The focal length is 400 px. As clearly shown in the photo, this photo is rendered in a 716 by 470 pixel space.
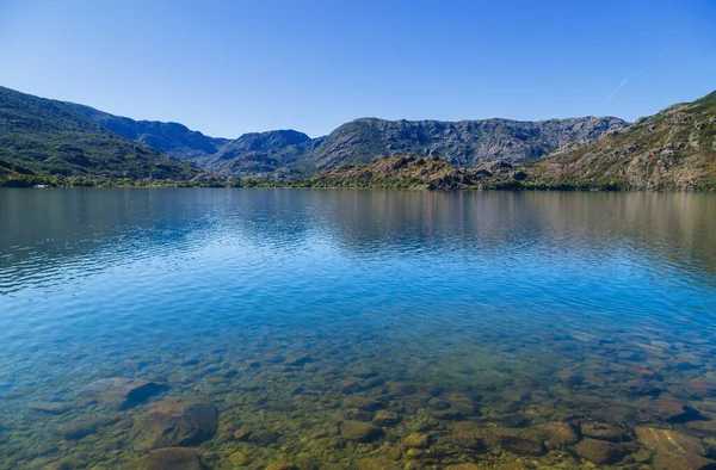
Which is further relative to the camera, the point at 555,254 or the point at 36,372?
the point at 555,254

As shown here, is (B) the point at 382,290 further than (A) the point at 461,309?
Yes

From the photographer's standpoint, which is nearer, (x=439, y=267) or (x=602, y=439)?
(x=602, y=439)

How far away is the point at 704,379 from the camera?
2272cm

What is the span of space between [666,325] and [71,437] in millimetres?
39766

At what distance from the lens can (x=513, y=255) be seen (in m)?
59.6

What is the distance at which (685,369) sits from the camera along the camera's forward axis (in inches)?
949

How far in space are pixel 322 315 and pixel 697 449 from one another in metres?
24.5

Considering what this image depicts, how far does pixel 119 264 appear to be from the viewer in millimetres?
52406

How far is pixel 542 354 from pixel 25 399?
29.9 m

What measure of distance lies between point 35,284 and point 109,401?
30940mm

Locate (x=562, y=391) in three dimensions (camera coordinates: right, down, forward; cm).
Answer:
(1103, 846, 2156)

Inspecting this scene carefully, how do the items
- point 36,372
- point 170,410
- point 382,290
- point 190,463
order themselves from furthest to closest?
point 382,290, point 36,372, point 170,410, point 190,463

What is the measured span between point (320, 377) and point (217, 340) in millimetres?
9494

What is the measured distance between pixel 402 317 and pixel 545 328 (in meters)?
11.1

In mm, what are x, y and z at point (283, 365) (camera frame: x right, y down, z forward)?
(-4633, 8117, 24844)

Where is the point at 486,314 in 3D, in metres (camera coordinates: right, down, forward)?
(11.03, 6.82, 34.38)

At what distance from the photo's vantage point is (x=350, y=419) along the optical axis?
19047 mm

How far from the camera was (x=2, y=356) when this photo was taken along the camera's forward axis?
25828 mm

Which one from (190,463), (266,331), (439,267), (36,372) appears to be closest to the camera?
(190,463)

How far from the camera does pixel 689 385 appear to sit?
2198 cm

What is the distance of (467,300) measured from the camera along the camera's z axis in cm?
3828

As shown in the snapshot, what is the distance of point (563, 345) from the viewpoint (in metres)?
27.7
